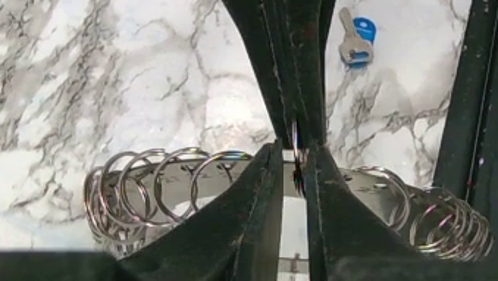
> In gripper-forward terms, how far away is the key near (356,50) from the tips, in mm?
225 millimeters or so.
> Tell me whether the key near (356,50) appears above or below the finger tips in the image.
In the image, the key near (356,50) is above the finger tips.
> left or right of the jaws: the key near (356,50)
Right, no doubt.
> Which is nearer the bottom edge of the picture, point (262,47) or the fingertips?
The fingertips are closer to the bottom edge than point (262,47).
